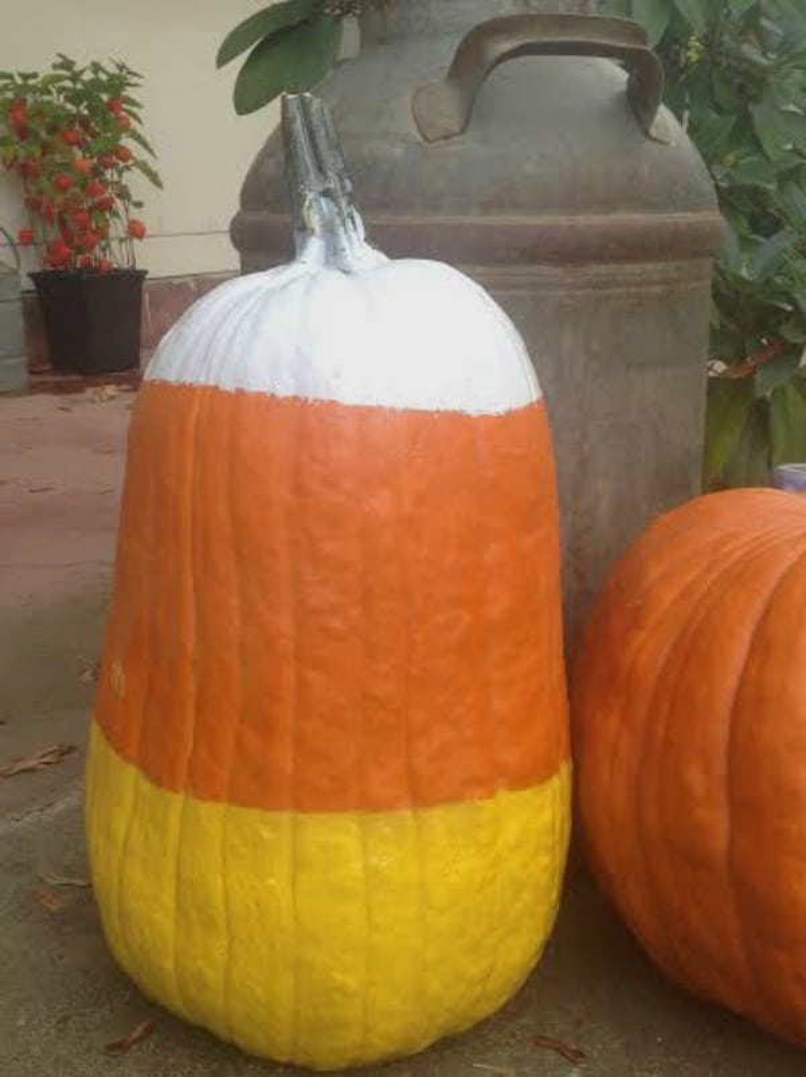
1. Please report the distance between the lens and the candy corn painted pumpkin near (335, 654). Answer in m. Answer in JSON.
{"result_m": 1.2}
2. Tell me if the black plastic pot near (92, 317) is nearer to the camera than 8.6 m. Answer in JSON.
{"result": true}
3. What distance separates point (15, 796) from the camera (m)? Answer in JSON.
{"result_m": 1.6}
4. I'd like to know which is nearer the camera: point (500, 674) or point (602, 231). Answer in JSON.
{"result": "point (500, 674)"}
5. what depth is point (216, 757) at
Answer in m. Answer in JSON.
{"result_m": 1.2}
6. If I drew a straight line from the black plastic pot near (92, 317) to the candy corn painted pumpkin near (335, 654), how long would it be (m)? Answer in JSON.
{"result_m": 2.9}
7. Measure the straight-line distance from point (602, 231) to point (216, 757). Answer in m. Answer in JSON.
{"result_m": 0.5}
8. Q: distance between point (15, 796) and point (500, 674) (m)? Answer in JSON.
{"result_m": 0.5}
